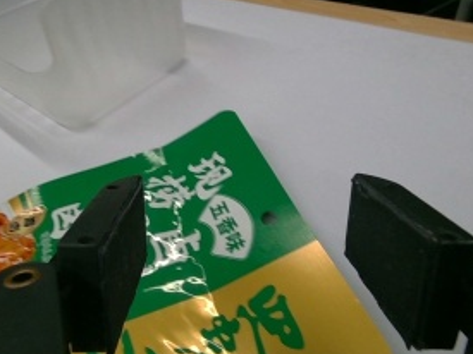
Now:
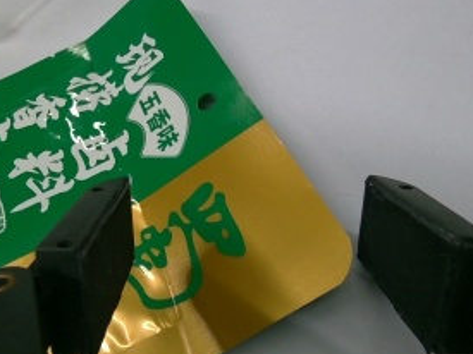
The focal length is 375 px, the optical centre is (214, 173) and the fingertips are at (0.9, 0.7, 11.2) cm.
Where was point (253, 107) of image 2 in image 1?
[309, 229]
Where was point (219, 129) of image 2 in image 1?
[279, 242]
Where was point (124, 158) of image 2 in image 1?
[197, 254]
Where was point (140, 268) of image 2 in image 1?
[211, 350]
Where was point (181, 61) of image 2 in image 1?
[247, 180]
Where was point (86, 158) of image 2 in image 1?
[163, 249]
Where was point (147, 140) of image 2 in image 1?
[216, 241]
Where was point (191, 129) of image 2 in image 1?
[256, 239]
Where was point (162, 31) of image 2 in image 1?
[230, 153]
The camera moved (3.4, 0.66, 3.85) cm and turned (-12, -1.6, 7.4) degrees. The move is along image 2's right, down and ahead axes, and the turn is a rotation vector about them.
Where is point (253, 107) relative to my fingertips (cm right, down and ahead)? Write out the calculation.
Same point in image 1: (309, 229)
Lens distortion: small
Corrected for the turn = (309, 229) rotated by (12, 1.6, -7.4) degrees = (321, 137)
Shift in x = 321 - 253 = 68 px
Pixels from centre = 321 - 214 = 107 px
Depth = (focal length · move right - pixels from centre · move ahead) / shift = (375 · 3.4 - 107 · 3.85) / 68 = (1275 - 411.95) / 68 = 863.05 / 68 = 12.7 cm
Right of the camera = (x - centre x) · depth / focal length = (253 - 214) · 12.7 / 375 = 1.3 cm
Down from the camera = (y - centre y) · depth / focal length = (107 - 173) · 12.7 / 375 = -2.2 cm
Offset = (right, down, depth) - fingertips = (1.3, -2.2, 12.7) - (0.9, 0.7, 11.2) = (0.4, -2.9, 1.5) cm
Between the fingers? no
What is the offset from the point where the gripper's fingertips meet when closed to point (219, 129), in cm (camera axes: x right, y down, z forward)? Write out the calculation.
Same point in image 1: (279, 242)
Lens distortion: small
Corrected for the turn = (279, 242) rotated by (12, 1.6, -7.4) degrees = (292, 154)
Shift in x = 292 - 219 = 73 px
Pixels from centre = 292 - 214 = 78 px
Depth = (focal length · move right - pixels from centre · move ahead) / shift = (375 · 3.4 - 78 · 3.85) / 73 = (1275 - 300.3) / 73 = 974.7 / 73 = 13.4 cm
Right of the camera = (x - centre x) · depth / focal length = (219 - 214) · 13.4 / 375 = 0.2 cm
Down from the camera = (y - centre y) · depth / focal length = (129 - 173) · 13.4 / 375 = -1.6 cm
Offset = (right, down, depth) - fingertips = (0.2, -1.6, 13.4) - (0.9, 0.7, 11.2) = (-0.7, -2.3, 2.2) cm
Between the fingers? no
